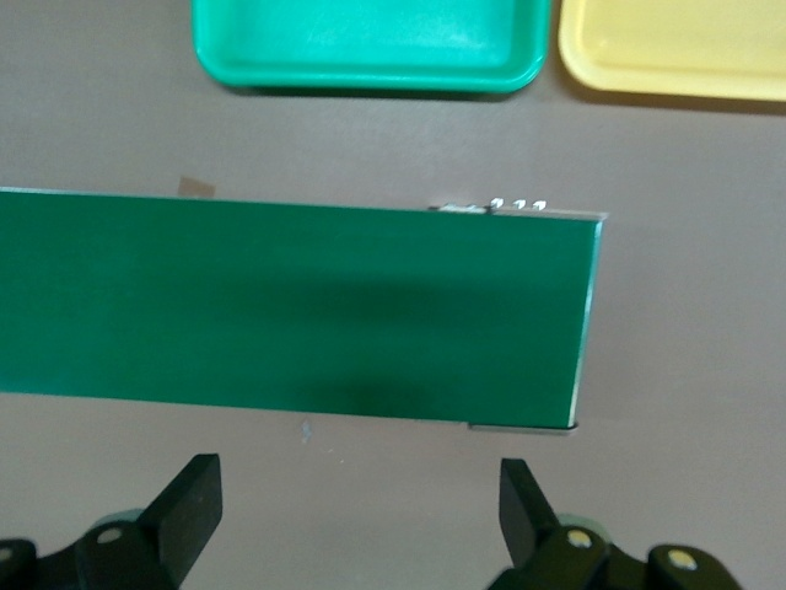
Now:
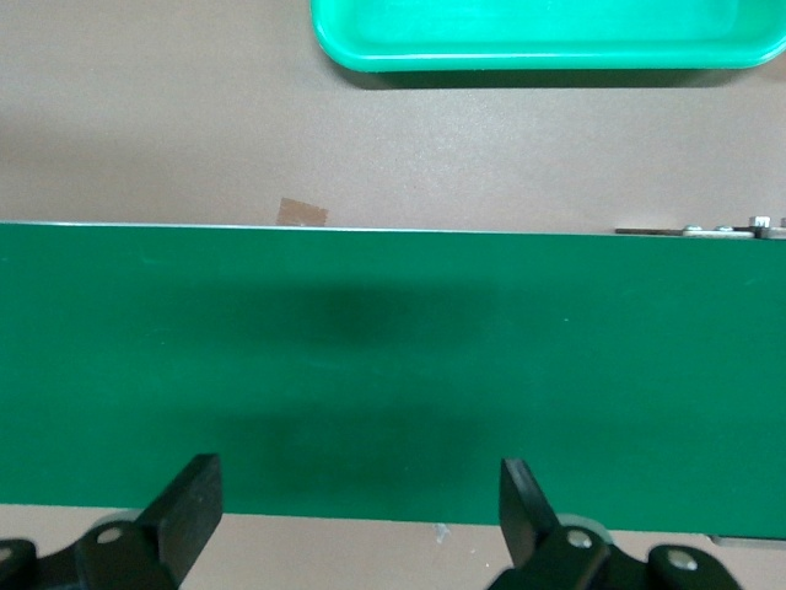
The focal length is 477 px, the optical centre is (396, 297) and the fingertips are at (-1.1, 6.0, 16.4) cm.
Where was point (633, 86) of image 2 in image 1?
[436, 100]
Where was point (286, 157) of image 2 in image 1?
[183, 146]
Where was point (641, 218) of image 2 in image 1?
[446, 197]
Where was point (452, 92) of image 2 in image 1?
[305, 100]
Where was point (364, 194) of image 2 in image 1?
[242, 175]
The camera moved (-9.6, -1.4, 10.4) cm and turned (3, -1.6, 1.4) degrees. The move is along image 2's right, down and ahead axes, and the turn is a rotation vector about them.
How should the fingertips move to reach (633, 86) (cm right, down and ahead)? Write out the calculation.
Match in image 1: (436, 100)
Lens distortion: small
With the camera's turn undone = (436, 100) rotated by (-3, 1.6, -1.4) degrees = (444, 127)
Disparity in x = 444 − 633 = -189 px
Pixels from centre = 444 − 396 = 48 px
Depth = (focal length × move right − pixels from centre × move ahead) ÷ disparity = (477 × (-9.6) − 48 × 10.4) ÷ (-189) = (-4579.2 − 499.2) ÷ (-189) = -5078.4 ÷ (-189) = 26.9 cm
Right of the camera ≈ 13.5 cm
Down from the camera ≈ -12.0 cm
Offset = (right, down, depth) − fingertips = (13.5, -12.0, 26.9) − (-1.1, 6.0, 16.4) = (14.6, -18.0, 10.5) cm
Between the fingers? no
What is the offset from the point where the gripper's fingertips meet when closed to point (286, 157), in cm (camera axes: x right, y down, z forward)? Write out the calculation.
Match in image 1: (183, 146)
Lens distortion: small
With the camera's turn undone = (183, 146) rotated by (-3, 1.6, -1.4) degrees = (199, 180)
Disparity in x = 199 − 286 = -87 px
Pixels from centre = 199 − 396 = -197 px
Depth = (focal length × move right − pixels from centre × move ahead) ÷ disparity = (477 × (-9.6) − (-197) × 10.4) ÷ (-87) = (-4579.2 − (-2048.8)) ÷ (-87) = -2530.4 ÷ (-87) = 29.1 cm
Right of the camera = (x − centre x) × depth ÷ focal length = (286 − 396) × 29.1 ÷ 477 = -6.7 cm
Down from the camera = (y − centre y) × depth ÷ focal length = (157 − 297) × 29.1 ÷ 477 = -8.5 cm
Offset = (right, down, depth) − fingertips = (-6.7, -8.5, 29.1) − (-1.1, 6.0, 16.4) = (-5.6, -14.5, 12.7) cm
Between the fingers? no
